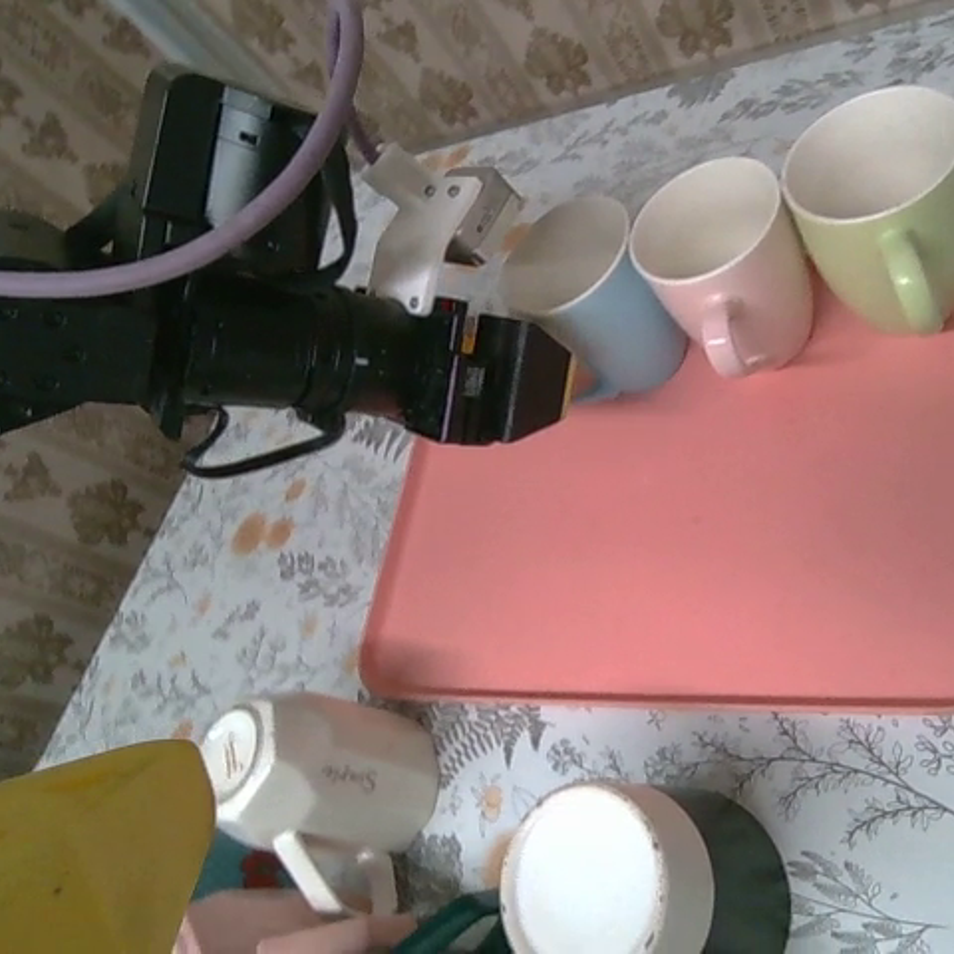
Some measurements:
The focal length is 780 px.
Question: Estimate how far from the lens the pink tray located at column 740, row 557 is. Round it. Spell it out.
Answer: forty-one centimetres

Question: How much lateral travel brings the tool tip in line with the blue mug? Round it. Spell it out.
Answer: one centimetre right

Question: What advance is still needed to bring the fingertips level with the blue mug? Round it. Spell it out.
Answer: thirty-four centimetres

